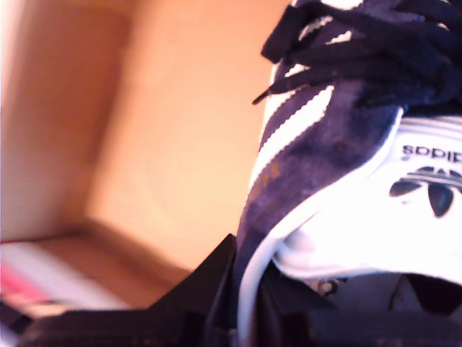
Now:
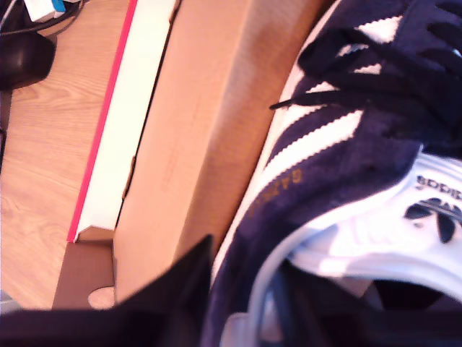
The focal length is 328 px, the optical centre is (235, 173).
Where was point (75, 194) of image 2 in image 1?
out of view
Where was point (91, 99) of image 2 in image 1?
out of view
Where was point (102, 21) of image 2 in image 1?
out of view
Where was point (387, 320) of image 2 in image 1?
on the gripper
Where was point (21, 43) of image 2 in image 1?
out of view
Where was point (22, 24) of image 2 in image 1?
out of view
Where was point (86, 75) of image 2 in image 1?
out of view
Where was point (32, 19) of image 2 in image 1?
out of view
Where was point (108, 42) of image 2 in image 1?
out of view
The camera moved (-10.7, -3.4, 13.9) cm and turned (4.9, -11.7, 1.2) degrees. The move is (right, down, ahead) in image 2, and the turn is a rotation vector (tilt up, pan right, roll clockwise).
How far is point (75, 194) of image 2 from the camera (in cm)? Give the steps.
Match in image 1: out of view, so can't triangulate
Depth by eye ≈ 40.0 cm
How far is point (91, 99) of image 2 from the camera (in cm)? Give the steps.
Match in image 1: out of view, so can't triangulate
Depth by eye ≈ 41.1 cm
